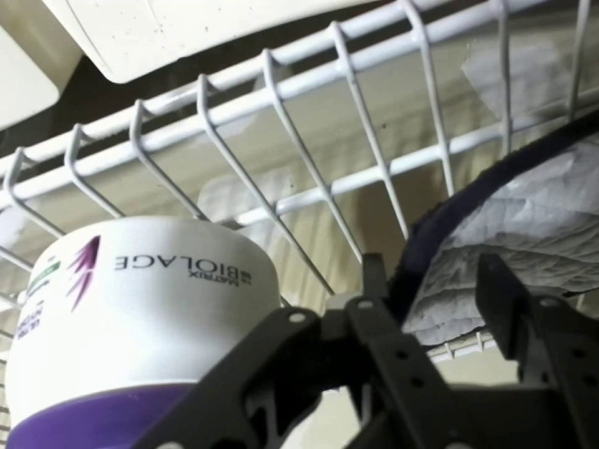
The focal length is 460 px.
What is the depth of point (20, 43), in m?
0.34
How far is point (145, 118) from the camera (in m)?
0.17
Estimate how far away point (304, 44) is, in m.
0.16
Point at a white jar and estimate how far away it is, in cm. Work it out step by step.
Location: (152, 287)
Edges: (139, 217), (144, 424)
Apparent size = √((144 - 139)² + (424 - 217)²) = 207 px
Actual size ≈ 7.2 cm
Distance from the camera = focal length × actual size / apparent size = 460 × 7.2 / 207 = 16.0 cm
